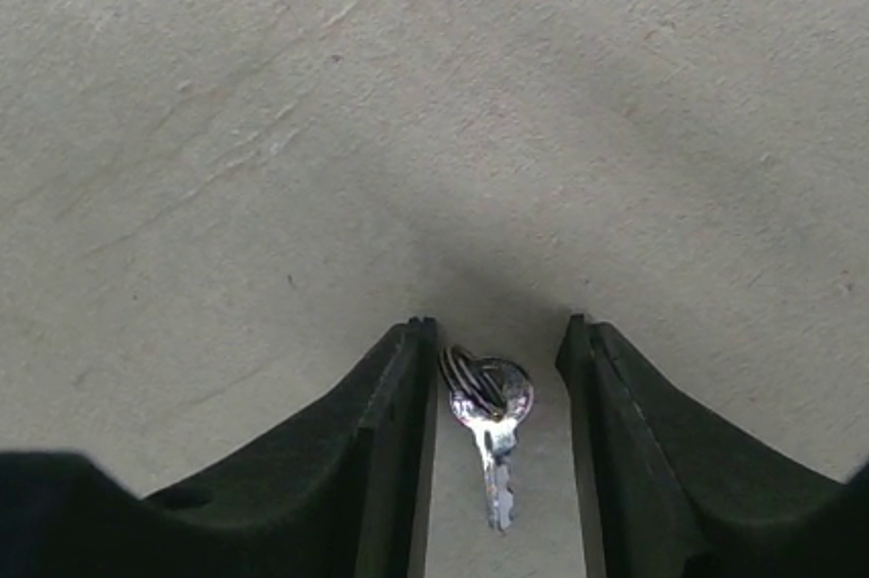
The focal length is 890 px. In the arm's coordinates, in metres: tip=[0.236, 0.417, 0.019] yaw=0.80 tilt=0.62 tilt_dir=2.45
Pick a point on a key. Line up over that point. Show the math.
Key: pixel (493, 430)
Spot straight below the gripper: (509, 308)
Offset right in the image: about -0.003 m
Offset up in the image: about -0.021 m
Image right, in the arm's axes = (cos(yaw), sin(yaw)) = (cos(0.80), sin(0.80)) = (0.697, 0.717)
Image up, in the arm's axes = (-sin(yaw), cos(yaw)) = (-0.717, 0.697)
Move = offset right * image right + offset up * image up = -0.003 * (0.697, 0.717) + (-0.021) * (-0.717, 0.697) = (0.013, -0.017) m
New position = tip + move = (0.236, 0.417) + (0.013, -0.017) = (0.249, 0.400) m
Length of the move = sqrt(0.013^2 + (-0.017)^2) = 0.021 m
Lined up before the move (within 0.02 m)? 0.021 >= 0.02, so no
